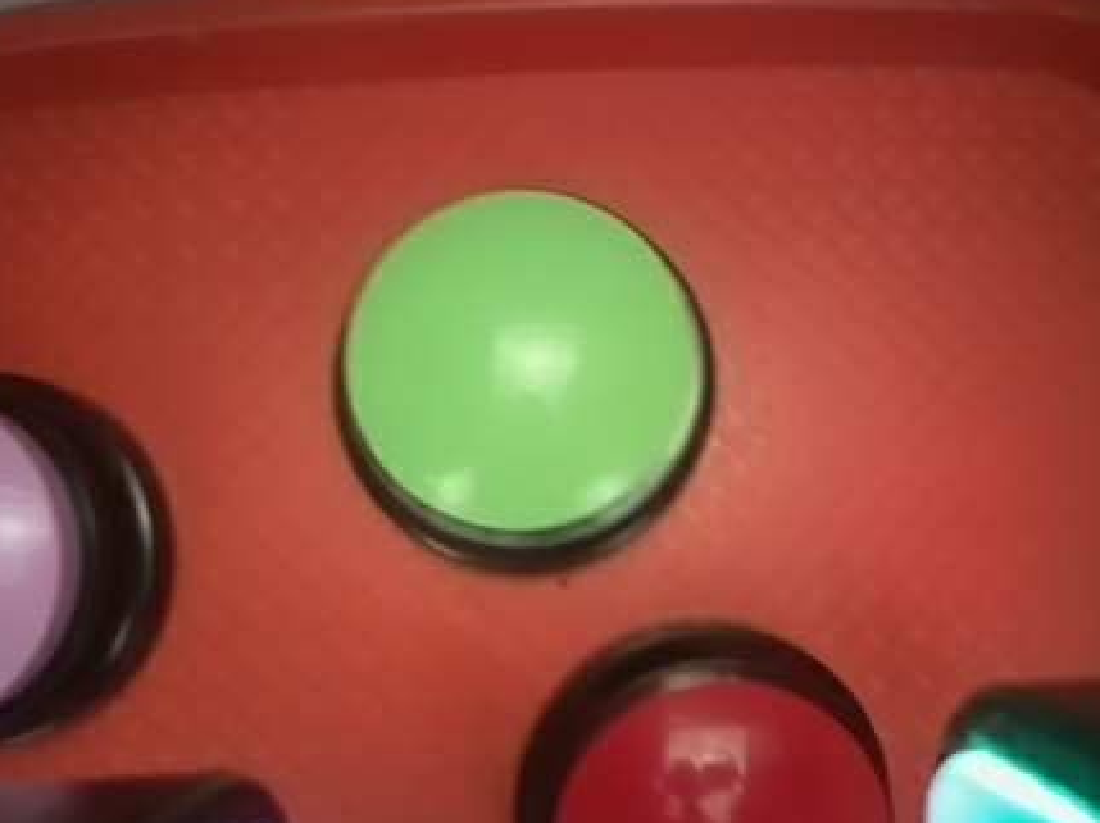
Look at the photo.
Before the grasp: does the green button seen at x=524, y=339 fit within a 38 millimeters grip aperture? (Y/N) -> N
